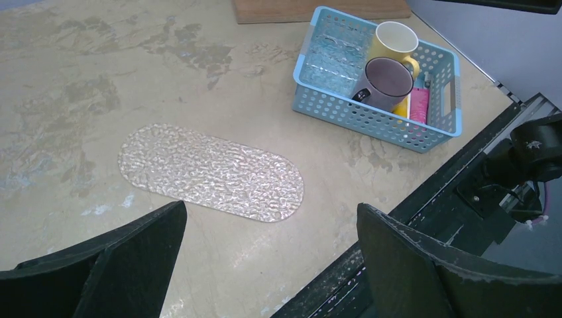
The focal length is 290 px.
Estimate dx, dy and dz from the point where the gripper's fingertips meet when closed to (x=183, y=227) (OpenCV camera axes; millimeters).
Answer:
(-44, 10, -4)

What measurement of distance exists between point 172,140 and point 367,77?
34.0 centimetres

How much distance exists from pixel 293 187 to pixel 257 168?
6.6 centimetres

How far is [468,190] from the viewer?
51.4 cm

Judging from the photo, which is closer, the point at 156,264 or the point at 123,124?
the point at 156,264

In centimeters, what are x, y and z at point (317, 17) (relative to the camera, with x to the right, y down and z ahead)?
(6.1, -26.6, 53.2)

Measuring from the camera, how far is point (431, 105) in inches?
22.47

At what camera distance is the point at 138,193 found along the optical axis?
42.1 cm

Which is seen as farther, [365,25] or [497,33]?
[497,33]

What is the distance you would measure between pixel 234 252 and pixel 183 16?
1.601 ft

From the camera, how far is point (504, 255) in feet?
1.552

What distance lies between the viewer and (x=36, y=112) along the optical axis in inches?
17.63

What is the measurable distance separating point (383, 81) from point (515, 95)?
453mm

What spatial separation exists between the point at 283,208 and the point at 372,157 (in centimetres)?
19.4

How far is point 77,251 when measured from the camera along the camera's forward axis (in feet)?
0.272

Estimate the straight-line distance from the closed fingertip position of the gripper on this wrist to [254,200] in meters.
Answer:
0.304

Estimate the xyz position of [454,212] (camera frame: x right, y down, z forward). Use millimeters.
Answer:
(296, 92, 495)

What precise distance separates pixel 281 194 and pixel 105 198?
26.0 centimetres

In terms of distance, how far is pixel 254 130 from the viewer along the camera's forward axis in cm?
50.1

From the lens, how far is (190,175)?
1.466 ft

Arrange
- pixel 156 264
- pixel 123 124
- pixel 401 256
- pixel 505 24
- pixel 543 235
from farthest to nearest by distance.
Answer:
1. pixel 505 24
2. pixel 543 235
3. pixel 123 124
4. pixel 156 264
5. pixel 401 256

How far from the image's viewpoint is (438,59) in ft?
1.877

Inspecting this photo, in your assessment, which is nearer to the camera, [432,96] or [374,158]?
[374,158]

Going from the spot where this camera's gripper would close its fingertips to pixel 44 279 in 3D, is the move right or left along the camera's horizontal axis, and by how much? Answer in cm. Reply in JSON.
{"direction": "left", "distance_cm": 4.4}

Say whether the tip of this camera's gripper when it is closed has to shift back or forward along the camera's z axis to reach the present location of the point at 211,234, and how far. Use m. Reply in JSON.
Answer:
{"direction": "forward", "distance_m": 0.266}

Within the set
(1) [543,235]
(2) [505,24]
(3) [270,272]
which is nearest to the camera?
(3) [270,272]

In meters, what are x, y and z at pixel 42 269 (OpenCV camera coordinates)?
(-0.055, 0.025, 0.064)
